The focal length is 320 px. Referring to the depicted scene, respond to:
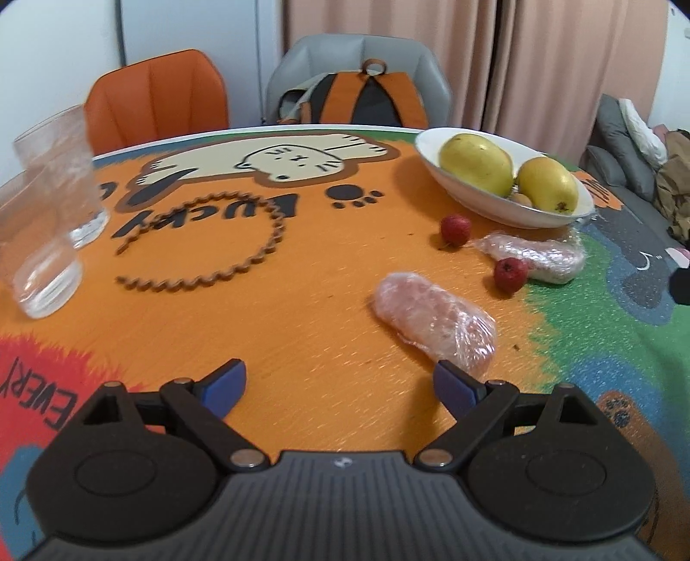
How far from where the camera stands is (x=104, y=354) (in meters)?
0.16

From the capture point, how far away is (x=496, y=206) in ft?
0.78

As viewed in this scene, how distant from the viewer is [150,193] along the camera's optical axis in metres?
0.30

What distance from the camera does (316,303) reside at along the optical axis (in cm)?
19.6

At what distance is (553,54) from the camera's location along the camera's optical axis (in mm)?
1063

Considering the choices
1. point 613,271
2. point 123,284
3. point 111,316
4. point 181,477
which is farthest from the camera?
point 613,271

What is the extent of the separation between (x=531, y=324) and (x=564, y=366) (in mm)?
38

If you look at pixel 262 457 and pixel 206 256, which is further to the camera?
pixel 206 256

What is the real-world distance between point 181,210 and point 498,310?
0.922ft

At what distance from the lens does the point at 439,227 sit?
261mm

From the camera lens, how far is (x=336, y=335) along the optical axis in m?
0.18

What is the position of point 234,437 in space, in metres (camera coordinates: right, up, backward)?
(-0.025, -0.035, -0.066)

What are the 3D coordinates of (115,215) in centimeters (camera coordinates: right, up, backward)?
(-24.0, 7.7, -27.3)

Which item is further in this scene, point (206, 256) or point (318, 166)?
point (318, 166)

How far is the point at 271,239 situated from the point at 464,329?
0.15 m

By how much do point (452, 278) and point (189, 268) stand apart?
0.19m

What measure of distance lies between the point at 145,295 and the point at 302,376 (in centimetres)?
12.8

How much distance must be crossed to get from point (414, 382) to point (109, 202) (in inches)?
14.53

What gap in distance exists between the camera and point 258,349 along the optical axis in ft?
0.56

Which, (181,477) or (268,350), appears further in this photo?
(268,350)

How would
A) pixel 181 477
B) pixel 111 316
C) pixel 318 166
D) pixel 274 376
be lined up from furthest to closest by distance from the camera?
1. pixel 318 166
2. pixel 111 316
3. pixel 274 376
4. pixel 181 477

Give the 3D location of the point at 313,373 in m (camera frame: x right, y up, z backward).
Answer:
(-0.014, -0.044, -0.162)

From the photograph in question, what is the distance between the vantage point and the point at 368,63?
0.64 meters
